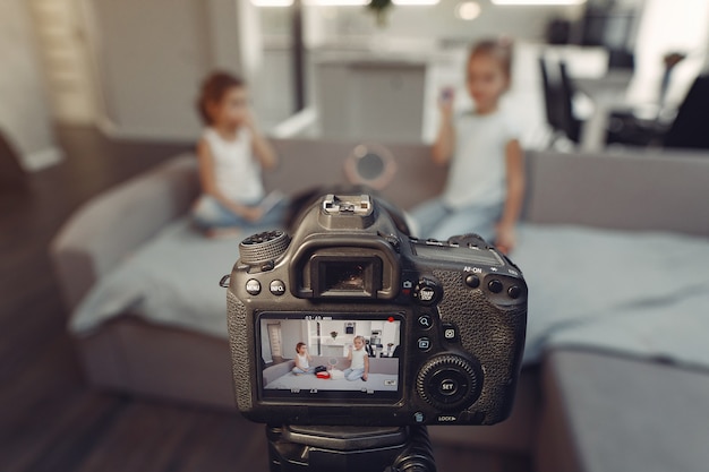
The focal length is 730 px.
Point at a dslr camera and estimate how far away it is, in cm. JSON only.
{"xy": [373, 323], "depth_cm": 34.9}
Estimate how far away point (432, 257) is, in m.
0.35
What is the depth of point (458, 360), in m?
0.36
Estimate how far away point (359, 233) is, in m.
0.33
